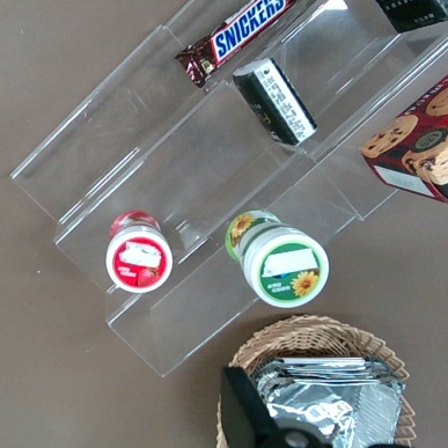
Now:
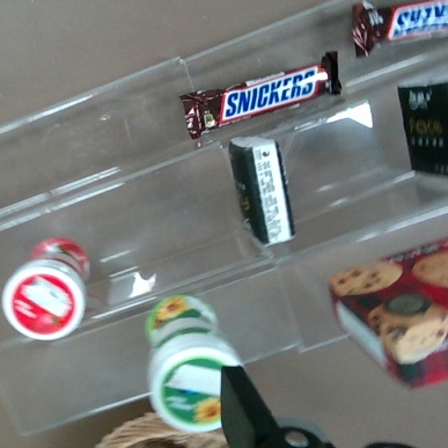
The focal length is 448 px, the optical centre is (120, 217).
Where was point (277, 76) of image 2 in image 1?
[249, 5]
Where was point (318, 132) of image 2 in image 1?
[303, 35]
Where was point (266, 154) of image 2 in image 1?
[267, 71]
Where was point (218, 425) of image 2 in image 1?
[315, 292]
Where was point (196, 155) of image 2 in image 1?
[208, 99]
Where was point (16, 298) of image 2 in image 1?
[117, 266]
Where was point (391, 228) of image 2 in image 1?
[398, 86]
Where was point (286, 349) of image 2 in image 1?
[349, 222]
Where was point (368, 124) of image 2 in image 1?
[344, 9]
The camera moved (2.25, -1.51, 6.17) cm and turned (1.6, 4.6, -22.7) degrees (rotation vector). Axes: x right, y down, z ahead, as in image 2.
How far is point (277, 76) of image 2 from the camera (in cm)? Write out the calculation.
Same point in image 1: (249, 5)
Lens distortion: small
Corrected for the turn = (249, 5) rotated by (-1.6, -4.6, 22.7) degrees = (277, 82)
Disparity in y = 82 - 76 = 6 px, too small to triangulate
Depth by eye ≈ 39.1 cm
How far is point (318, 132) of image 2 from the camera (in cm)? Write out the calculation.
Same point in image 1: (303, 35)
Lens distortion: small
Corrected for the turn = (303, 35) rotated by (-1.6, -4.6, 22.7) degrees = (312, 129)
Disparity in x = 312 - 318 = -6 px, too small to triangulate
Depth by eye ≈ 44.4 cm
